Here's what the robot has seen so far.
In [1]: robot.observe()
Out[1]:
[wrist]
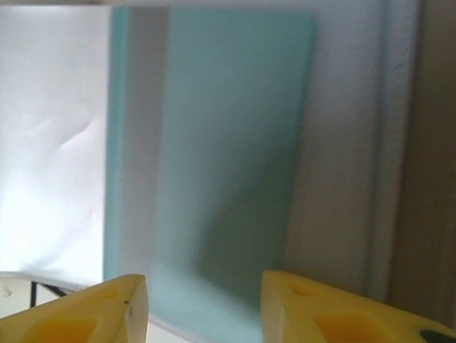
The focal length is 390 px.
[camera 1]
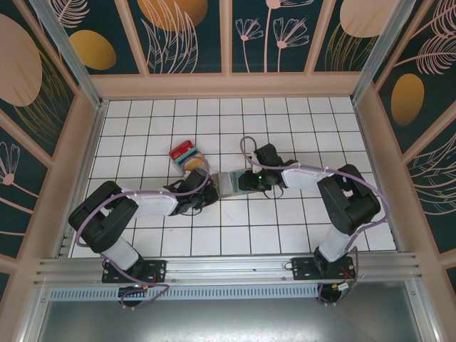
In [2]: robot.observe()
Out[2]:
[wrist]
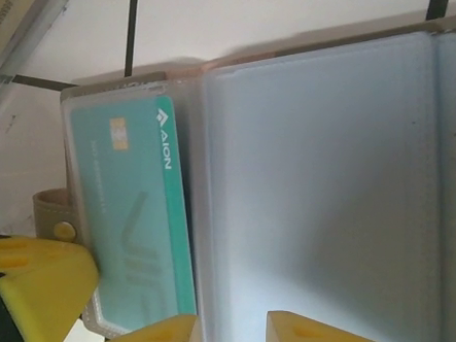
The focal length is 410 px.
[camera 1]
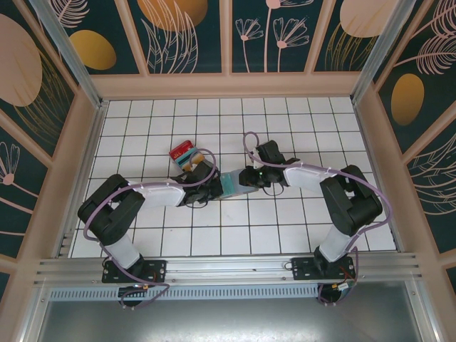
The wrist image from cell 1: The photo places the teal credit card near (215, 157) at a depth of 9.6 cm.
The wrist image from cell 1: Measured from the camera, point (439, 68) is 7.9 cm away.
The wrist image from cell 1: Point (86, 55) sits 10.9 cm from the camera.
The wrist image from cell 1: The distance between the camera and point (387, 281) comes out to 9.0 cm.
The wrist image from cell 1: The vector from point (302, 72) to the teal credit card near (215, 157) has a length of 2.9 cm.
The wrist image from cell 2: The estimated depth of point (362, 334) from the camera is 10.1 cm.
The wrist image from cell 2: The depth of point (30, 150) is 19.2 cm.
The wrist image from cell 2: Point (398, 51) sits 9.2 cm from the camera.
